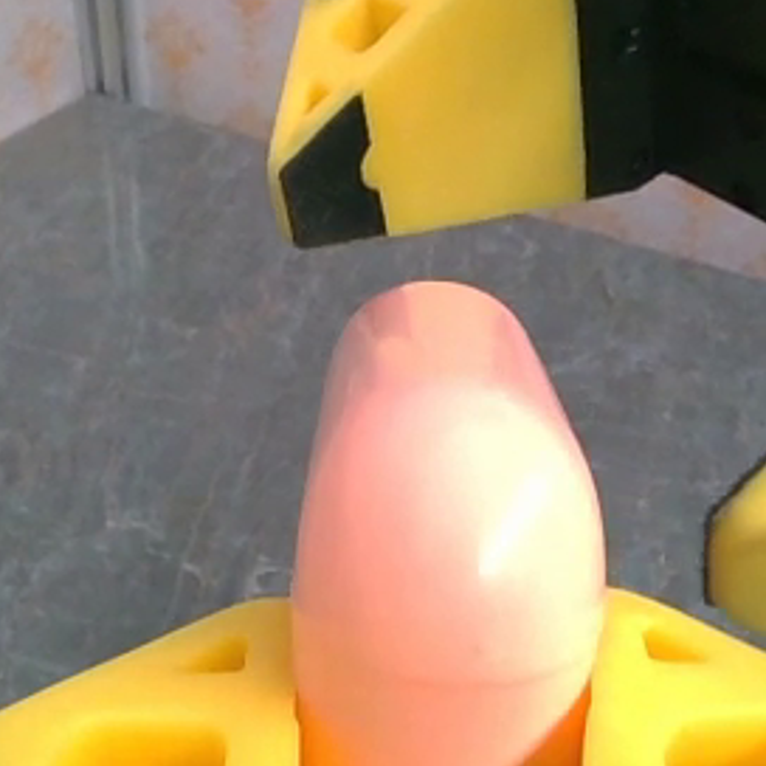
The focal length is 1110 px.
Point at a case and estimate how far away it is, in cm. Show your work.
Position in the image: (449, 559)
Endpoints: (291, 602), (604, 602)
Size in pixels = 604 − 291 = 313 px
True size ≈ 2.0 cm
Distance from the camera = focal length × true size / size in pixels = 1110 × 2.0 / 313 = 7.1 cm
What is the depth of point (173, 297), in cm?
64.6
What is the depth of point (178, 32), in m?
0.88
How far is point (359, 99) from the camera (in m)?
0.15
